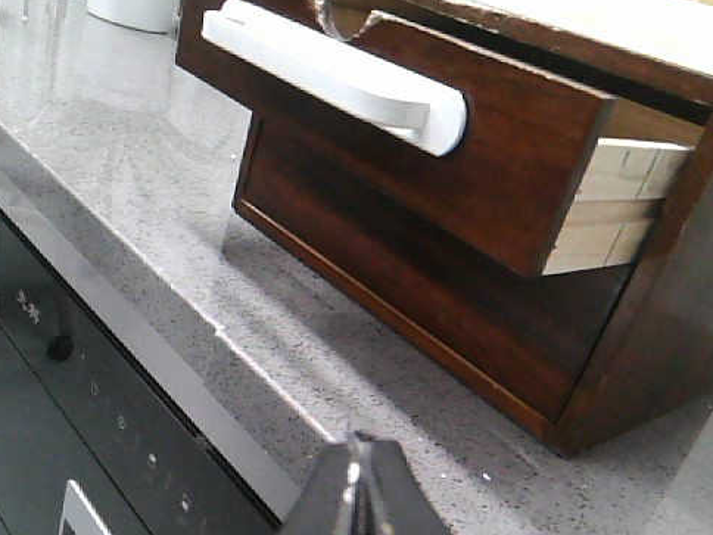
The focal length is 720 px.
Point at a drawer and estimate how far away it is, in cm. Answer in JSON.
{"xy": [557, 176], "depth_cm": 29.4}
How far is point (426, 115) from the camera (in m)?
0.327
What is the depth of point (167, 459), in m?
0.505
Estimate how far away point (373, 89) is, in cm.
32.2
